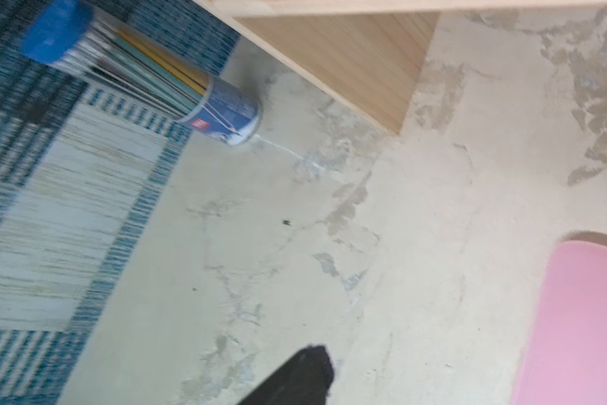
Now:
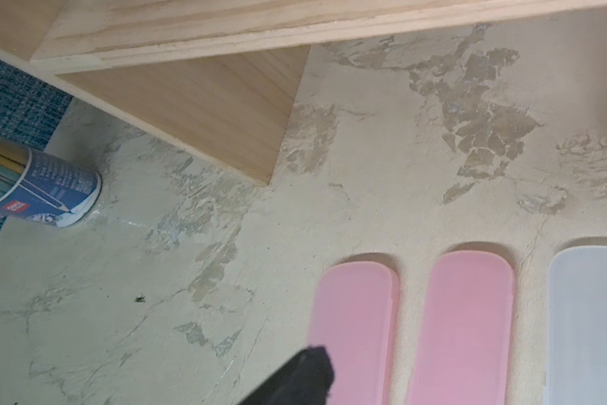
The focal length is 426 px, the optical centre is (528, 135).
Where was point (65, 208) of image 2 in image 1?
[234, 130]
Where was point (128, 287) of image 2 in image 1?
[278, 209]
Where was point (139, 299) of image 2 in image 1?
[286, 222]
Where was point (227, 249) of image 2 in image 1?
[358, 191]
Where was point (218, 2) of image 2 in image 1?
out of view
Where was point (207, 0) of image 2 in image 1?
out of view
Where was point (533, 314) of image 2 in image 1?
out of view
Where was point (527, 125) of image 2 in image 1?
out of view
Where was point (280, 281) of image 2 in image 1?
[403, 232]
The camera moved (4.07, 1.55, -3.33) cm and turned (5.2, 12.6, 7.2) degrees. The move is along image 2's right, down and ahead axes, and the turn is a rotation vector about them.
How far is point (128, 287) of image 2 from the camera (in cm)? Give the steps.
In image 1: (278, 209)
Lens distortion: small, but non-square pixels can throw off triangulation
Estimated depth ≈ 44.2 cm
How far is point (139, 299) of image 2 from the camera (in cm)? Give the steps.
In image 1: (286, 222)
Lens distortion: small, but non-square pixels can throw off triangulation
Estimated depth ≈ 43.3 cm
